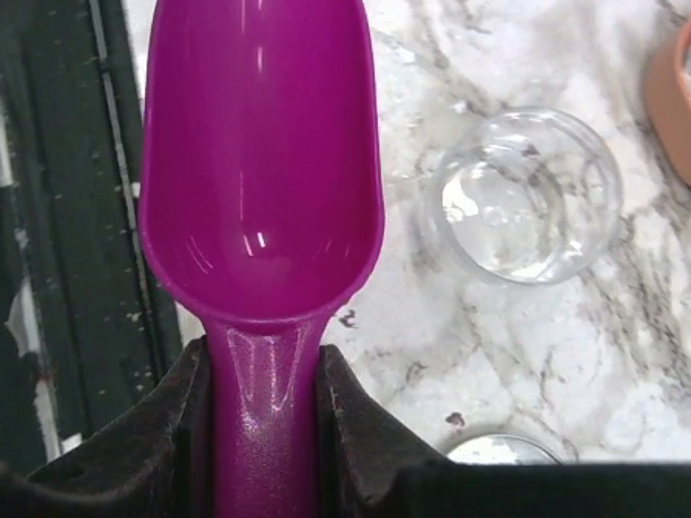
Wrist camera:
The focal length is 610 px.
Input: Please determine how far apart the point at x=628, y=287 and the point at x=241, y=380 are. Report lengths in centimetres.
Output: The 3D distance between the point at x=628, y=287 and the point at x=241, y=380 comes to 27.6 centimetres.
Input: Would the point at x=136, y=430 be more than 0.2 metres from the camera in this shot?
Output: no
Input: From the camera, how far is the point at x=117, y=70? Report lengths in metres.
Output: Relative to the camera, the point at x=117, y=70 sits at a depth of 0.346 metres.
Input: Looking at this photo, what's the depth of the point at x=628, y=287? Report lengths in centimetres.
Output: The range from the camera to the point at x=628, y=287 is 33.6 centimetres.
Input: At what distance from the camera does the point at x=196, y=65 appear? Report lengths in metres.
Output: Measured from the camera, the point at x=196, y=65 is 0.156 metres away.
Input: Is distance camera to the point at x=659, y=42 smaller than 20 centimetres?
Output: no
